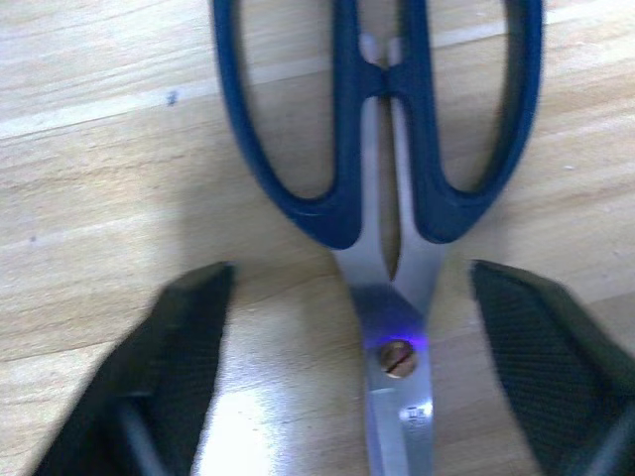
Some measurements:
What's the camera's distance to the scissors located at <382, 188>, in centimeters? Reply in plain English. The scissors located at <382, 188> is at a depth of 10.3 cm.
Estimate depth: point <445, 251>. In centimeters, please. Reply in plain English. In camera coordinates, point <445, 251> has a depth of 10.0 cm.
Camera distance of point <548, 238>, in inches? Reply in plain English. Point <548, 238> sits 4.4 in from the camera.
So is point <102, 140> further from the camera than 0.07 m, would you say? yes
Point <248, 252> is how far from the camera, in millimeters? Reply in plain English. Point <248, 252> lies at roughly 106 mm from the camera.
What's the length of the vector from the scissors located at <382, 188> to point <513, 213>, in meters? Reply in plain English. A string stretched from the scissors located at <382, 188> to point <513, 213> would measure 0.040 m.
